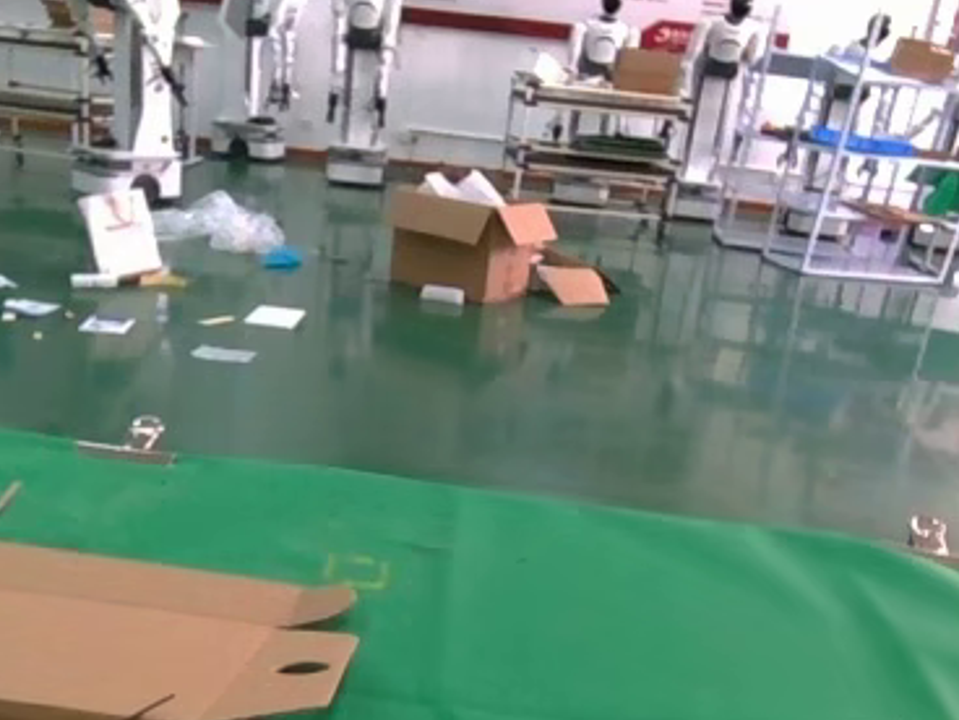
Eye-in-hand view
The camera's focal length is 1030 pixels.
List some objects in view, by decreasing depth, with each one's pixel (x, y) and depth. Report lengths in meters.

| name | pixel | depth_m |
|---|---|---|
| metal workbench | [631, 186] | 6.342 |
| clear plastic bag | [228, 225] | 4.935 |
| open cardboard box | [488, 254] | 4.168 |

